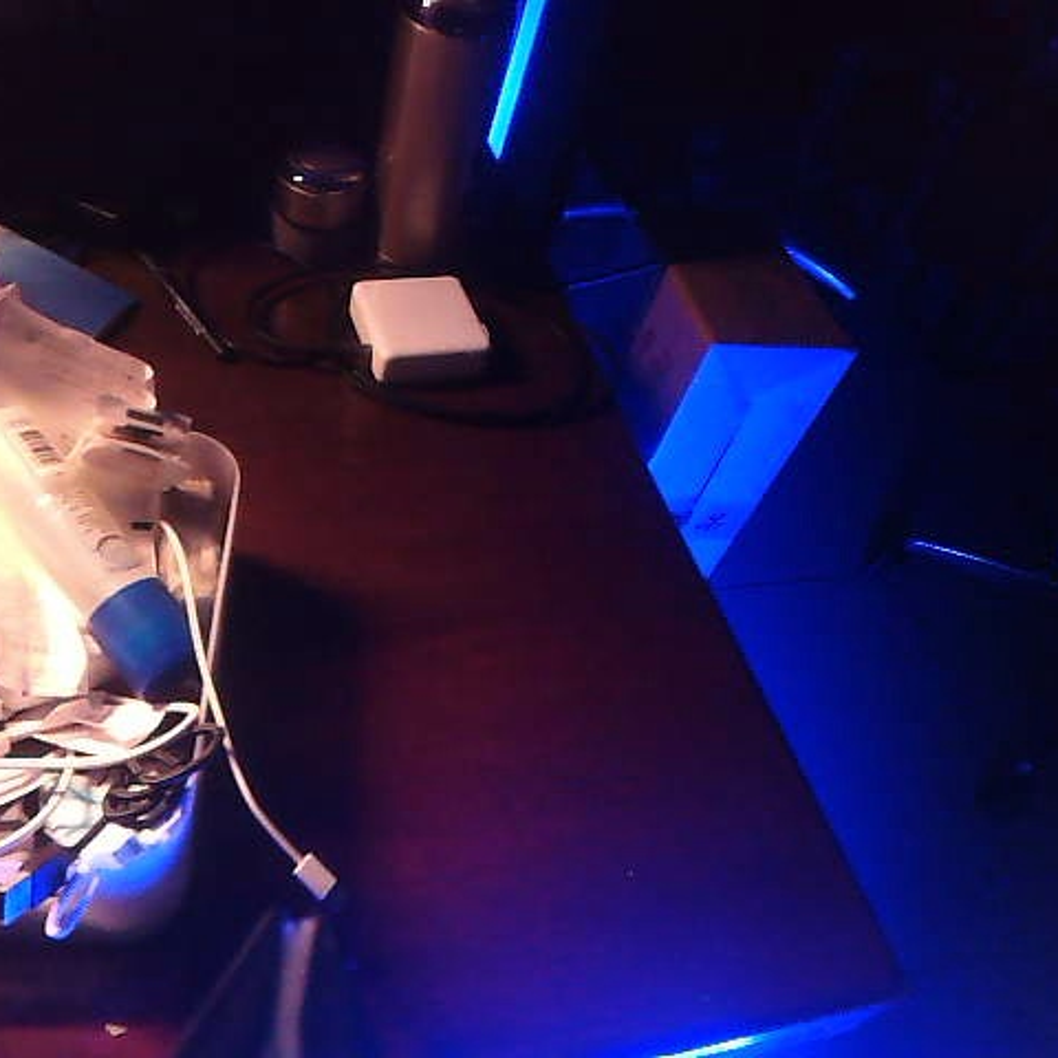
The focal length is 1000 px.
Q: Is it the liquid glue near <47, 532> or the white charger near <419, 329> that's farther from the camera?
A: the white charger
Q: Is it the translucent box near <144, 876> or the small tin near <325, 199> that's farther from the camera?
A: the small tin
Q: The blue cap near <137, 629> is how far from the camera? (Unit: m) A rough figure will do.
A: 0.43 m
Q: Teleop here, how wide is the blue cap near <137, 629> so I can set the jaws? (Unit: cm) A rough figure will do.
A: 4 cm
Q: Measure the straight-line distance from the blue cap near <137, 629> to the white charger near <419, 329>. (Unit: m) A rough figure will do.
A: 0.32 m
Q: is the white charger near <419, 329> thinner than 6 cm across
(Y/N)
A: N
